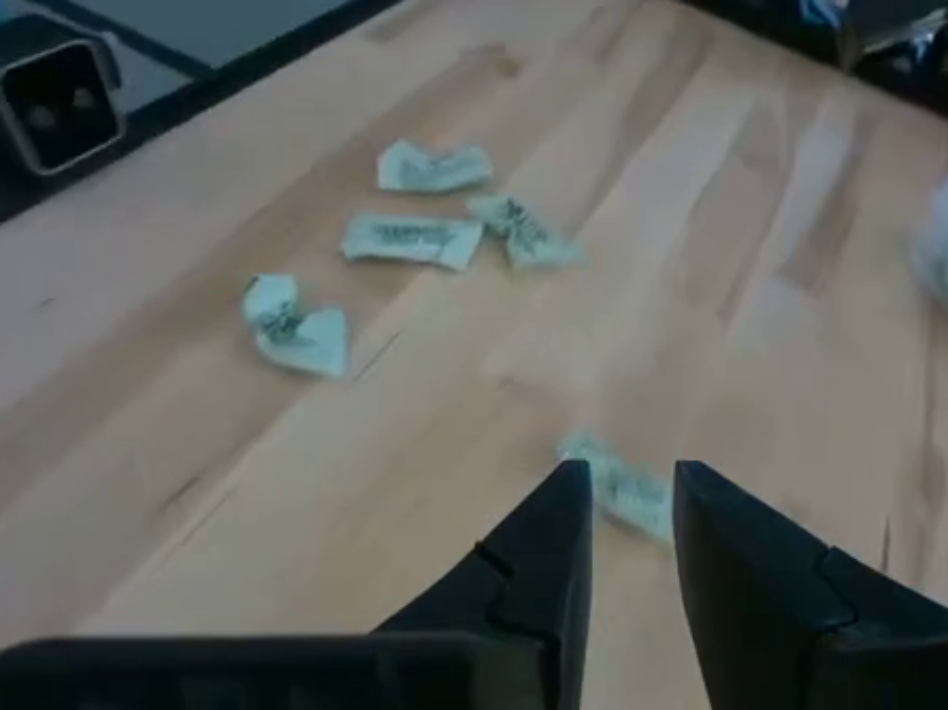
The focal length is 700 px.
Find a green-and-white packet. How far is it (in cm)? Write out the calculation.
Position in the image: (412, 237)
Opposite edges: (345, 233), (476, 246)
Apparent size = √((476 − 345)² + (246 − 233)²) = 132 px
True size ≈ 5.6 cm
Distance = focal length × true size / apparent size = 700 × 5.6 / 132 = 29.7 cm
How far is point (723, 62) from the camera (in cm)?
50.1
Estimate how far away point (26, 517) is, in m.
0.20
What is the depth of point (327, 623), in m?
0.20
